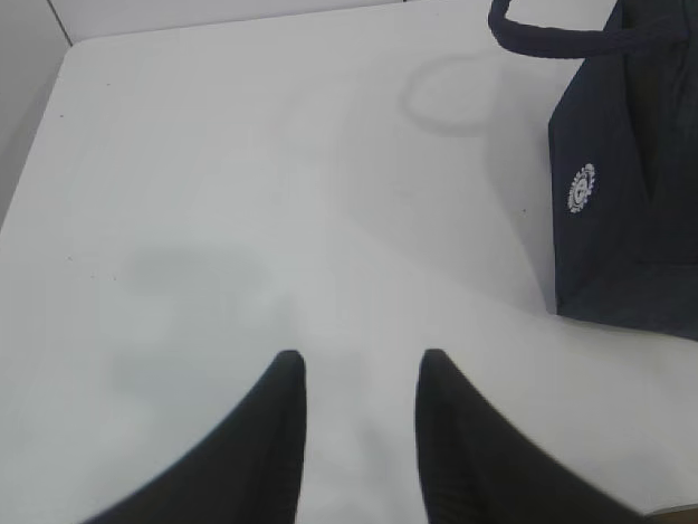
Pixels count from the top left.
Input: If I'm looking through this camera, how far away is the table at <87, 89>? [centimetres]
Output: About 58.5 cm.
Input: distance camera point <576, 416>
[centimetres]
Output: About 35.6 cm.
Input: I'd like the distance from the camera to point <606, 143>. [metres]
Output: About 0.339 m.
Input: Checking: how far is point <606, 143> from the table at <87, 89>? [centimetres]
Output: About 51.4 cm.
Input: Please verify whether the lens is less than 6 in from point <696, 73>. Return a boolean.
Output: False
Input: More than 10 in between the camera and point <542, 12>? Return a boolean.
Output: True
